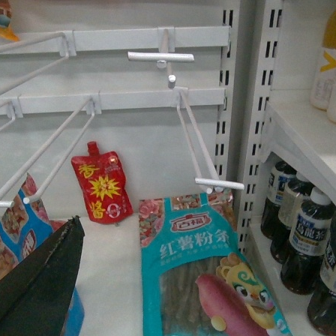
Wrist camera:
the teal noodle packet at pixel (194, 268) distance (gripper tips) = 0.40 m.
